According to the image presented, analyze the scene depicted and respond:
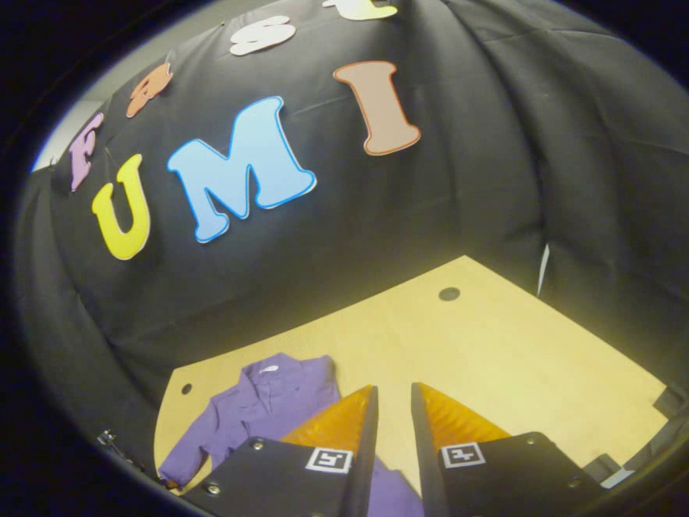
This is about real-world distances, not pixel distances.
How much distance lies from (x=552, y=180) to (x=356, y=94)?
1.834 ft

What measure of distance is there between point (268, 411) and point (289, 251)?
42.8 cm

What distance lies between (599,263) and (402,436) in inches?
24.39

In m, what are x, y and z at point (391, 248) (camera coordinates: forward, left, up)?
(0.671, -0.126, 0.031)

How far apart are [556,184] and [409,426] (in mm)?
682

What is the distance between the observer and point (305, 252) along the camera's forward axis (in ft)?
2.10

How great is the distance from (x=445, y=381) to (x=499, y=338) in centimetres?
13.9

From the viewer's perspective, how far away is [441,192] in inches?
25.06

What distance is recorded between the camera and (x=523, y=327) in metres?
0.37

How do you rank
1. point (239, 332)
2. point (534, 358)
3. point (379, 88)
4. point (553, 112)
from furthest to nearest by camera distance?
point (239, 332) > point (379, 88) > point (553, 112) > point (534, 358)

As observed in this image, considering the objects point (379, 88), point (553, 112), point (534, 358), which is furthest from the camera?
point (379, 88)

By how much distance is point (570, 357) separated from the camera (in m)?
0.25

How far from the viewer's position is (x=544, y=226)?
531 mm

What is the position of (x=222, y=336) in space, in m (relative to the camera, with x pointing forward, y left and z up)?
(0.702, 0.400, -0.271)

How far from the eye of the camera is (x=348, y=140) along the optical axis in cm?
55.9

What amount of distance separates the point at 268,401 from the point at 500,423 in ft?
1.46

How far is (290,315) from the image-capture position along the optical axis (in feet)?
2.30

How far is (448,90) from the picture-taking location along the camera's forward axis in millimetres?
510

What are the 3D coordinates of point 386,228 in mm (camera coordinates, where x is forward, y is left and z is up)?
(650, -109, 90)

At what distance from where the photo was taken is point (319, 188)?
58.9 cm

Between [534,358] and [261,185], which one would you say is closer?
[534,358]

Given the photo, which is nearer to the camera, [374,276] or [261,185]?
[261,185]

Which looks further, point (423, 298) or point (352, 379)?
point (423, 298)
